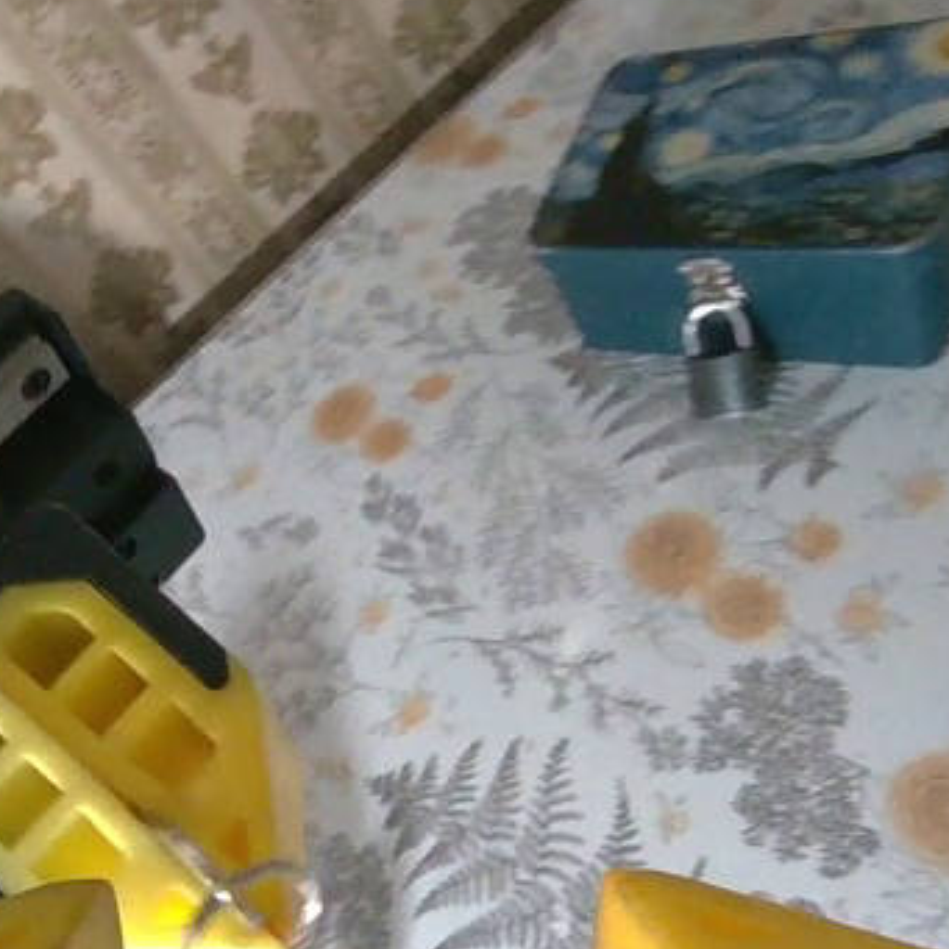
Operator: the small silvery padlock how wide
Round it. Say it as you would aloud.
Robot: Three centimetres
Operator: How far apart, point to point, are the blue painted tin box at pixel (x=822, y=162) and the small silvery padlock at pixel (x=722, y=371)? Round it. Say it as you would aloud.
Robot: Nine centimetres
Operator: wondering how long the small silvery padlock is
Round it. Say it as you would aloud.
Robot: Seven centimetres
